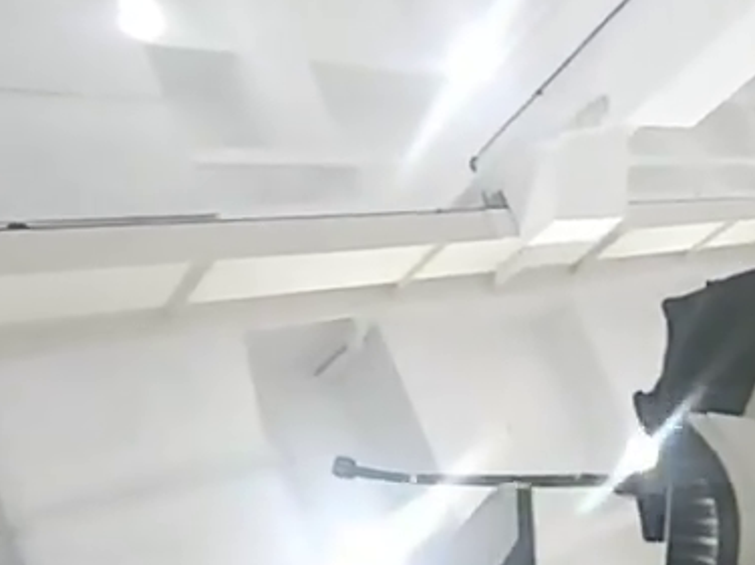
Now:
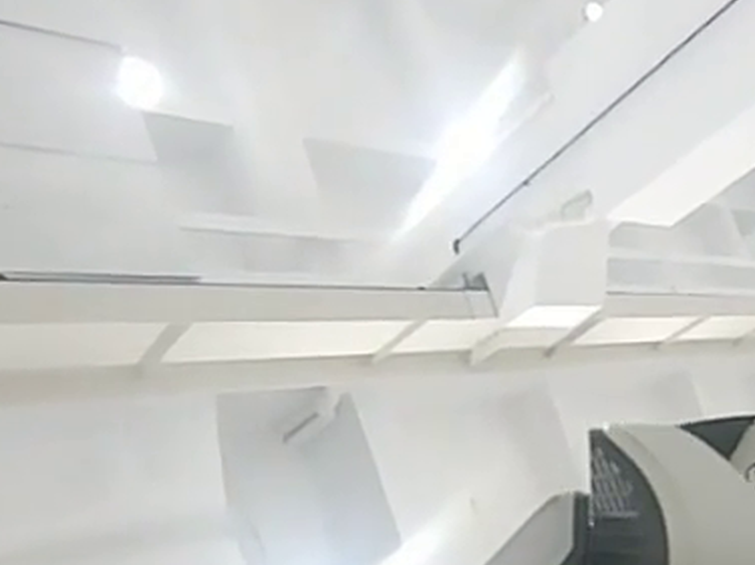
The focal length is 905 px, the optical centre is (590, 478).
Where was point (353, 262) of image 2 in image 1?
[369, 188]
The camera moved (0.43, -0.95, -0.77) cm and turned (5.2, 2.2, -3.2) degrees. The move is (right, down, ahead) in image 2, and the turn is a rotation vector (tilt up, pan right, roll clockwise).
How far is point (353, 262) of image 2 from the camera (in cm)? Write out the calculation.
Same point in image 1: (369, 188)
Lens distortion: small
With the camera's turn undone = (369, 188) rotated by (-5.2, -2.2, 3.2) degrees = (352, 261)
Shift in x = 352 - 353 = -1 px, too small to triangulate
Depth by eye ~ 590.0 cm
